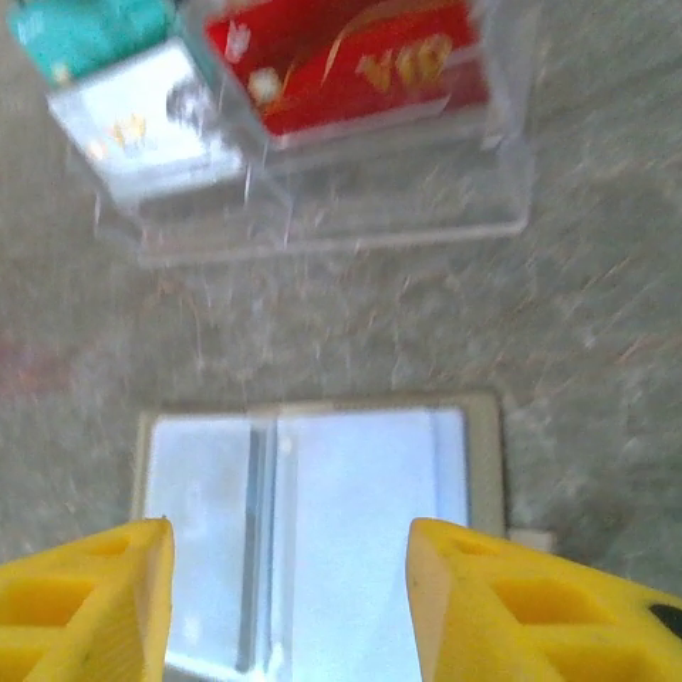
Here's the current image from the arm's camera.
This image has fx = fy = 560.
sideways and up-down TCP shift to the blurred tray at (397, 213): 0.041 m right / 0.022 m up.
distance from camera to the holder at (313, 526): 0.196 m.
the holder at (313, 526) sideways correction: 0.008 m right.
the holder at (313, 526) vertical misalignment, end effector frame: 0.074 m down.
